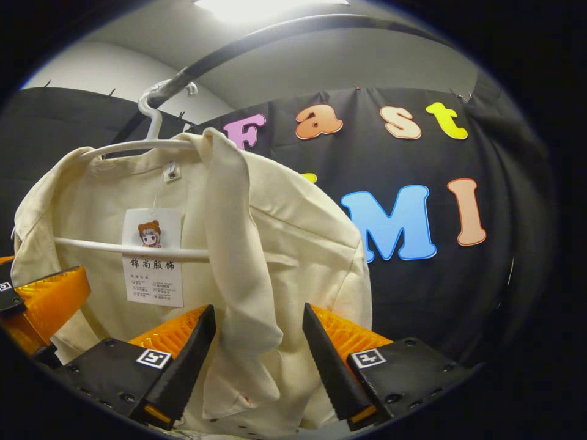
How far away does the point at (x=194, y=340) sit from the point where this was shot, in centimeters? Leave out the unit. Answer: 7.2
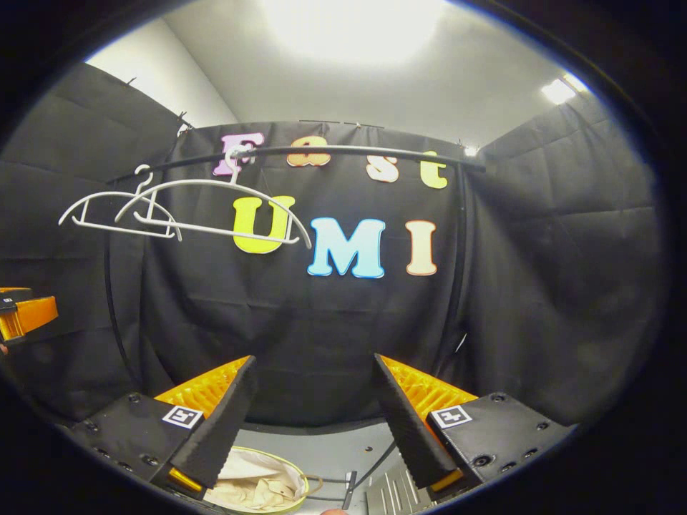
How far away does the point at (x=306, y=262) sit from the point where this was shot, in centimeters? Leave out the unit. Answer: 97.2
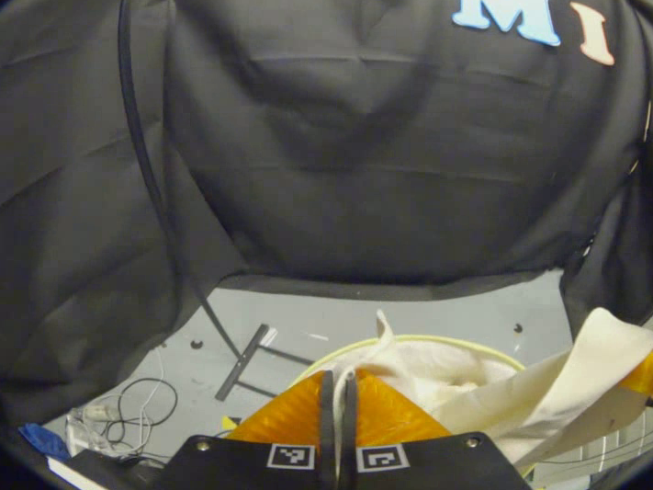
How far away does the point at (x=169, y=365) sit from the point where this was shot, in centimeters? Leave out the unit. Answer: 88.8
